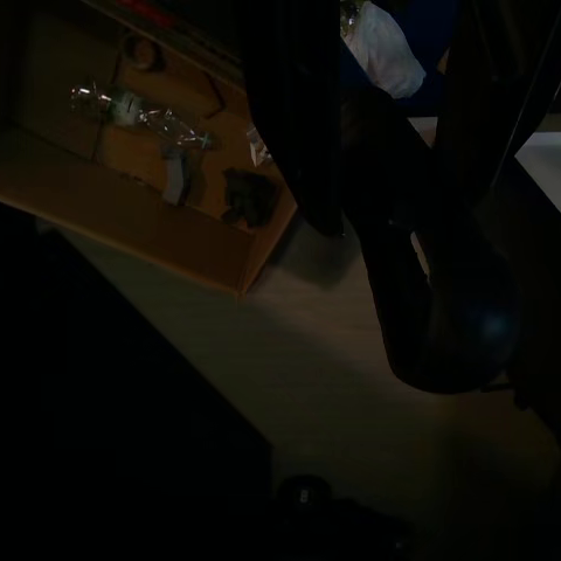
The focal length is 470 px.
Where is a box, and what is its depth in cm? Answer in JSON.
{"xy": [81, 174], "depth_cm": 66.8}
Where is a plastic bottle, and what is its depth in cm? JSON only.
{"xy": [115, 104], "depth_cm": 63.7}
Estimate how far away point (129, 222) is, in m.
0.659
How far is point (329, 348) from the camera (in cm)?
93.9
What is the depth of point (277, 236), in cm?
62.5
